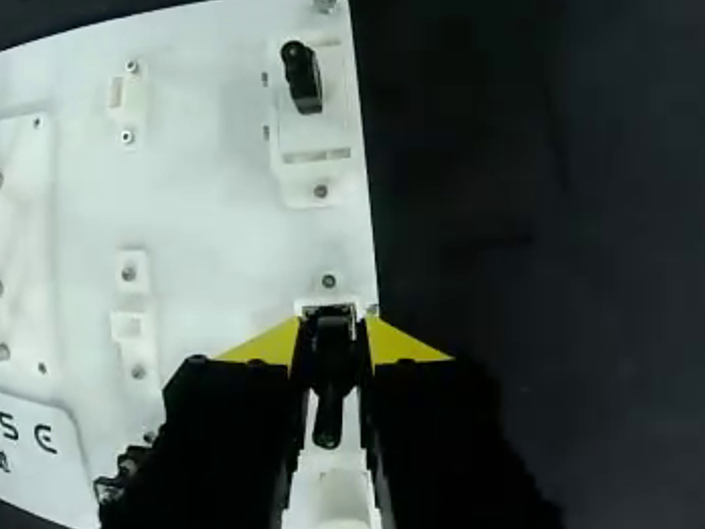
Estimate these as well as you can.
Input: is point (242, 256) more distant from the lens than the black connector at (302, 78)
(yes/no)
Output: yes
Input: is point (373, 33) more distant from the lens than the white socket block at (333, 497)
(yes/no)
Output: yes
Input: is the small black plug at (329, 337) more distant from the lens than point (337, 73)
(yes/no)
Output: no
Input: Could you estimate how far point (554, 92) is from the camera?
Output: Roughly 15.7 centimetres from the viewpoint.
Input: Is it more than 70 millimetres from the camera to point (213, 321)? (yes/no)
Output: yes
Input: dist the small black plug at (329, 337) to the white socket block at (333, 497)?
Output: ~5.1 centimetres
